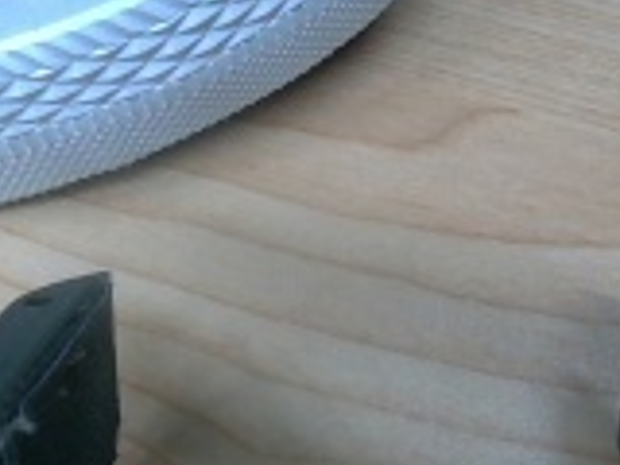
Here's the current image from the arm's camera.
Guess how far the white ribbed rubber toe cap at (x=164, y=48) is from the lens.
0.112 m.
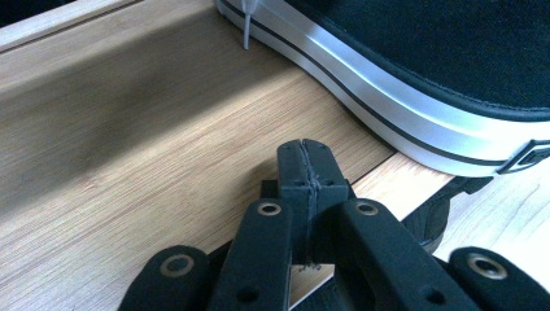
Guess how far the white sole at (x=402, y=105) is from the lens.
0.099 m.
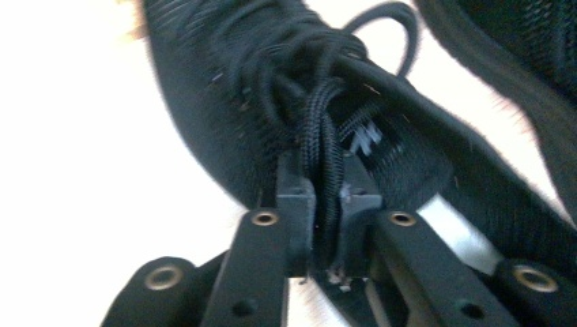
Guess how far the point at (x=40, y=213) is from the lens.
0.178 m.
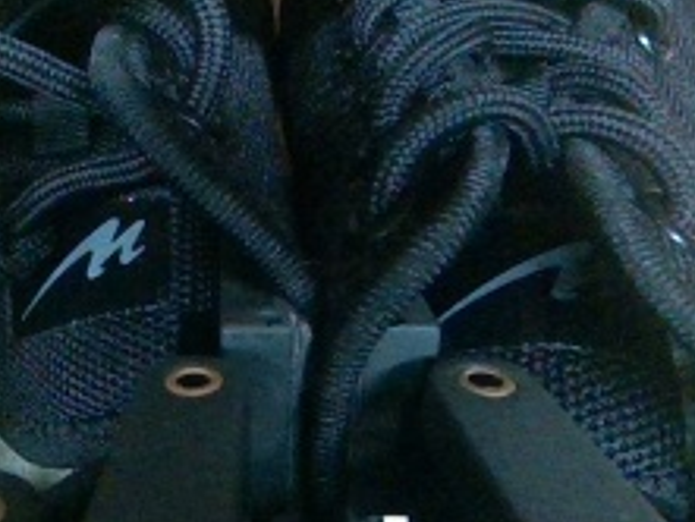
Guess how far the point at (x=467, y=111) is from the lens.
0.091 m.
